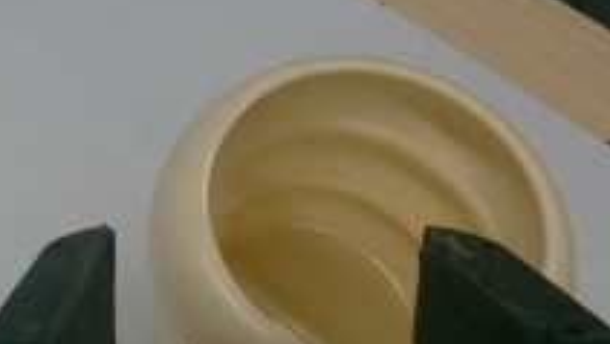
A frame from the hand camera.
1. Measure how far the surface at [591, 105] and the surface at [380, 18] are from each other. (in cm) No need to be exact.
11cm
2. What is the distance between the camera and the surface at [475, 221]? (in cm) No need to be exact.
17cm
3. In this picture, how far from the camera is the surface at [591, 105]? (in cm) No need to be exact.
34cm
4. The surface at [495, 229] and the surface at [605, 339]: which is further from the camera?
the surface at [495, 229]
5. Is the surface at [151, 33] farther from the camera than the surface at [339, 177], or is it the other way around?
the surface at [151, 33]
